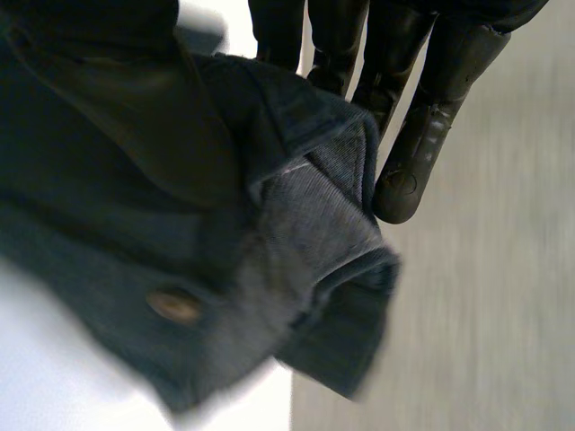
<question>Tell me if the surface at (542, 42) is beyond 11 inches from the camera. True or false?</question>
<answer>true</answer>
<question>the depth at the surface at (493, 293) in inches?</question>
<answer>21 inches</answer>
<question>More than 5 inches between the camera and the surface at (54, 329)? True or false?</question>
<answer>true</answer>
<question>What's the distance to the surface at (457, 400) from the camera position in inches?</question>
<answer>21 inches</answer>
